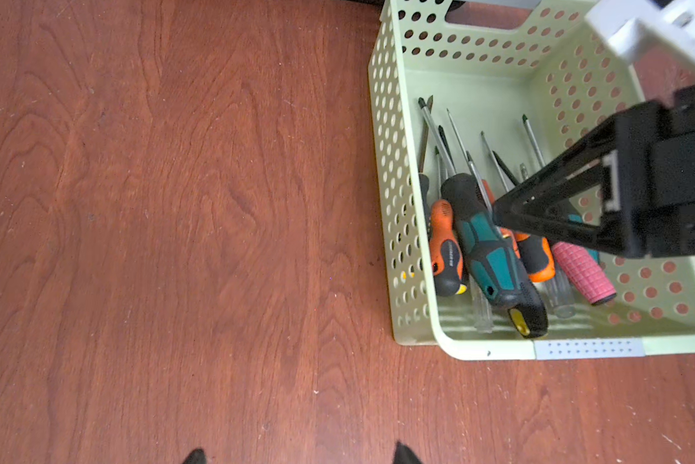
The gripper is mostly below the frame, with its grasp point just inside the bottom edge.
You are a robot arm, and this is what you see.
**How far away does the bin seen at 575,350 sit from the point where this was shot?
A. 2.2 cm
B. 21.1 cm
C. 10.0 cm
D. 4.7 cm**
B. 21.1 cm

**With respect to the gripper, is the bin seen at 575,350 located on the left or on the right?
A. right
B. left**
A. right

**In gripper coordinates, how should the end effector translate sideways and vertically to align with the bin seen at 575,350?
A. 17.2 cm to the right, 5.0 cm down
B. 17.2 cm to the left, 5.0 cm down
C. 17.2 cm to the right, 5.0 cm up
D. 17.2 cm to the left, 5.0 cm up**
A. 17.2 cm to the right, 5.0 cm down

